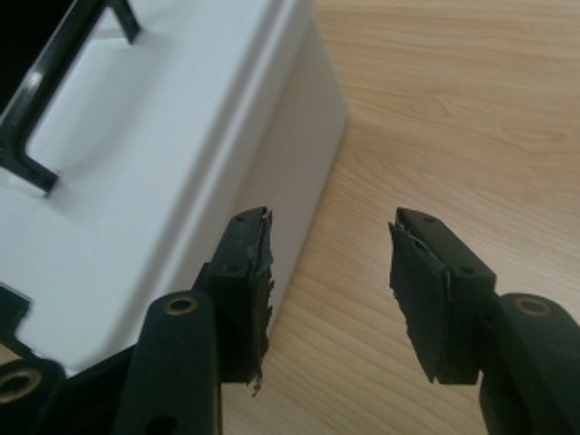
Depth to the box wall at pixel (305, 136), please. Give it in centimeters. 25.6 centimeters
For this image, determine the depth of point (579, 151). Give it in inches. 9.5 inches
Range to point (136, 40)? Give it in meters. 0.218 meters
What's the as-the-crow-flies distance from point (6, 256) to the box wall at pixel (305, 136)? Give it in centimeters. 17.8 centimeters
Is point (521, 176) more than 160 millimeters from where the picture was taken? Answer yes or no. Yes
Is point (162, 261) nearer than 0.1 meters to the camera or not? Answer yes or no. No
